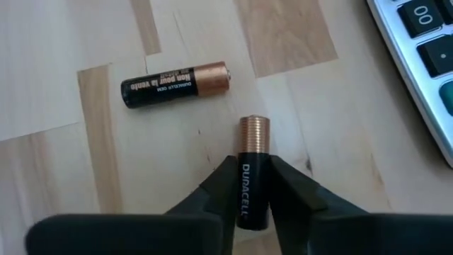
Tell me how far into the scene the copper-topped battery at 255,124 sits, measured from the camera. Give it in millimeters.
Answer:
I'd say 83 mm.
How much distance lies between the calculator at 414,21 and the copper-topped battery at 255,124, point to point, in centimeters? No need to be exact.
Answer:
Roughly 8 cm in a straight line.
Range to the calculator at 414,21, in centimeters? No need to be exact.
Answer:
9 cm, roughly.
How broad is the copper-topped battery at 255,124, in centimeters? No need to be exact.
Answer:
About 1 cm.
